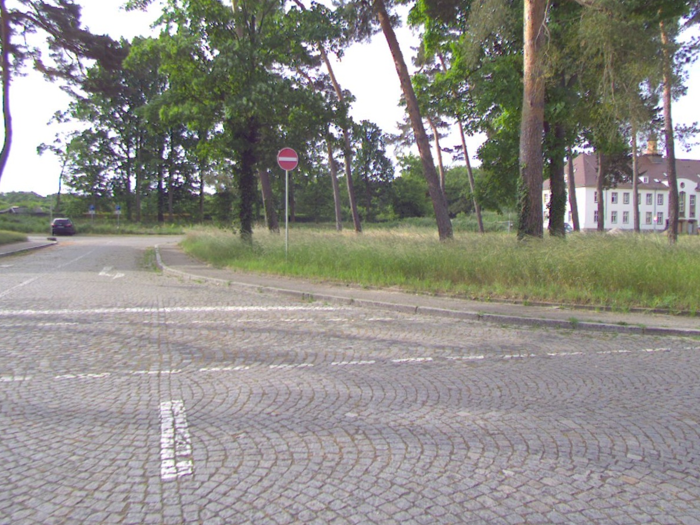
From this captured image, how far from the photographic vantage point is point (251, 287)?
13.4m

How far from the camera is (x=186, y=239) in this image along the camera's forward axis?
31.4 m

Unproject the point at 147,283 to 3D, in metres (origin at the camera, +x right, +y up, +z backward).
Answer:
(-4.86, -0.50, -13.74)

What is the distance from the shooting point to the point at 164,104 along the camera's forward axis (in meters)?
16.8

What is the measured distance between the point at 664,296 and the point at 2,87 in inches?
1302

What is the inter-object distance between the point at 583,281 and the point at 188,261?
13.6 m

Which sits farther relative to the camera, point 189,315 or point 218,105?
point 218,105

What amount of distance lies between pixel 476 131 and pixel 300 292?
49.3 ft

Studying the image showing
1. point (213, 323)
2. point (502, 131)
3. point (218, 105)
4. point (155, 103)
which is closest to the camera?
point (213, 323)

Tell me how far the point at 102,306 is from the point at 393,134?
173ft

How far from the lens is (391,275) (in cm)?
1299

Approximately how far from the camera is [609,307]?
10.6 m

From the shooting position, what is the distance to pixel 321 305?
1112 cm

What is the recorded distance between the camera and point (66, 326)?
796cm

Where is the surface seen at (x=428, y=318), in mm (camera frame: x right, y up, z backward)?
(1317, -902, -9874)

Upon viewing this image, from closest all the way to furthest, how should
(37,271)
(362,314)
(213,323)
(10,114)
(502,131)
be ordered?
(213,323), (362,314), (37,271), (502,131), (10,114)

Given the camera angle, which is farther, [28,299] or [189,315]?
[28,299]

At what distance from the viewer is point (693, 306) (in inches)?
407

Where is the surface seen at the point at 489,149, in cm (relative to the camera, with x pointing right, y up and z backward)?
(516, 402, -2158)

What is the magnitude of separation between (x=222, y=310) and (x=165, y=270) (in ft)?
28.7

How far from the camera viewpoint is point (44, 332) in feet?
24.5

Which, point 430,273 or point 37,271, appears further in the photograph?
point 37,271

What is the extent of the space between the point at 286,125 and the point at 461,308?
1220cm
